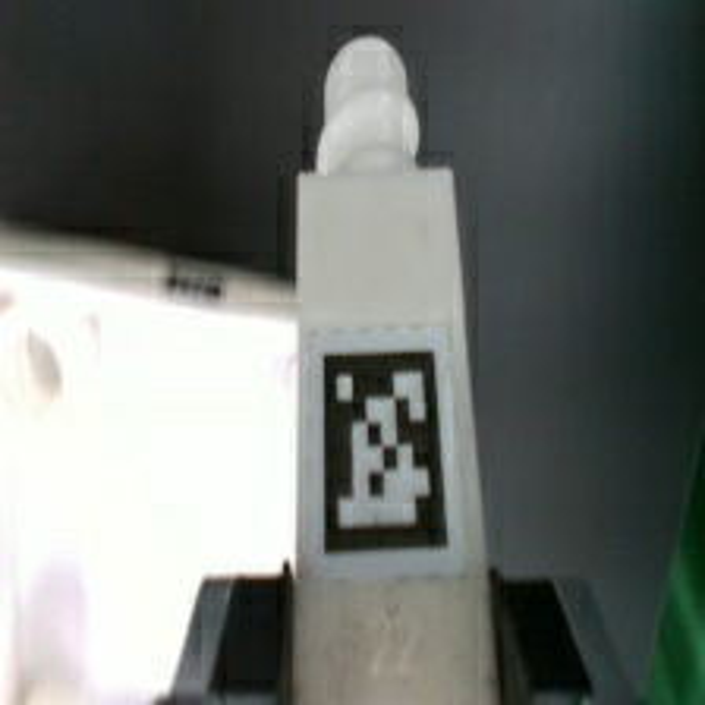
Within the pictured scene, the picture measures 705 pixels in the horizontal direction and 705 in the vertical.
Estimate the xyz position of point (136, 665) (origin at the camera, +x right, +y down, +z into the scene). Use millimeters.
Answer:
(-110, 89, 248)

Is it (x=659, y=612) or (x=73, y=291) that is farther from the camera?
(x=659, y=612)

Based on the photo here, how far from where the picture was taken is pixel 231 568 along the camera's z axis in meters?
0.245

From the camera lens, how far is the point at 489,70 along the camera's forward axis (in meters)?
0.217

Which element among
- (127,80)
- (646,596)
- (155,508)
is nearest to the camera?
(127,80)

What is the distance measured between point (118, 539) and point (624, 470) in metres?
0.255

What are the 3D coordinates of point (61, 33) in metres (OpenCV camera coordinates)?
(-0.117, -0.070, 0.196)

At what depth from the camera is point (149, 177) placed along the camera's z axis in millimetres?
209

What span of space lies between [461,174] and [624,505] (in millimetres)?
138

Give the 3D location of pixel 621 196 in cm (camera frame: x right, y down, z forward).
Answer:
(12.4, -4.0, 23.5)

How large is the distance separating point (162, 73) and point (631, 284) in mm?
221

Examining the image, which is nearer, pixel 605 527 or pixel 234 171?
pixel 234 171

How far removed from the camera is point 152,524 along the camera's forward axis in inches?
9.28

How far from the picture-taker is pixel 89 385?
0.220 metres

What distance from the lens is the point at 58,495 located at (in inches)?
8.93

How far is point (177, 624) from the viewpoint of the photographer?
247 millimetres

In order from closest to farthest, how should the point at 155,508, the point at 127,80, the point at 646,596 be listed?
the point at 127,80, the point at 155,508, the point at 646,596

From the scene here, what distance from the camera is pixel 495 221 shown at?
230mm

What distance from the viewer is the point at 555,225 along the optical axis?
23.4cm

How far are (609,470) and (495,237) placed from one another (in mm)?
98

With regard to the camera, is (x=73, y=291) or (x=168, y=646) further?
(x=168, y=646)

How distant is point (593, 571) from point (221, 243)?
0.708 ft

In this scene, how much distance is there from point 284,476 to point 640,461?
0.185 metres
